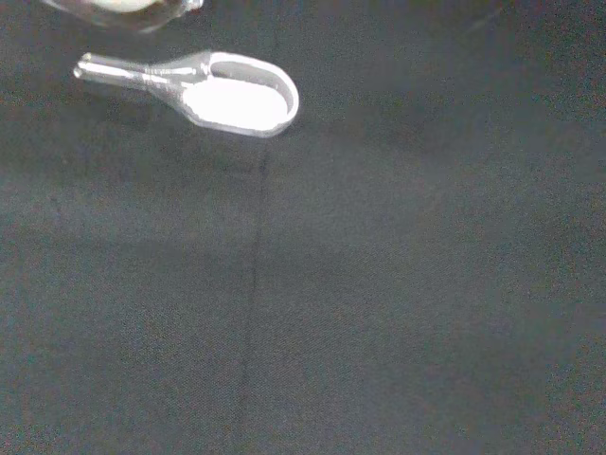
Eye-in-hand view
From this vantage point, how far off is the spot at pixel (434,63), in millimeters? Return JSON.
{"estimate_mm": 329}
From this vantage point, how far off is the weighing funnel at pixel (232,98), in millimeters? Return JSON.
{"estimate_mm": 288}
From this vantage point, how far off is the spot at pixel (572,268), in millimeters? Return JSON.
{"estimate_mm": 286}
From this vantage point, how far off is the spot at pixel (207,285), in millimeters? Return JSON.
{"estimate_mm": 252}
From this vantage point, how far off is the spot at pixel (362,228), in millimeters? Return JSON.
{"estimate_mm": 276}
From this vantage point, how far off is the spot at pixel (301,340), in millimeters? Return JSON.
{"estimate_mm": 249}
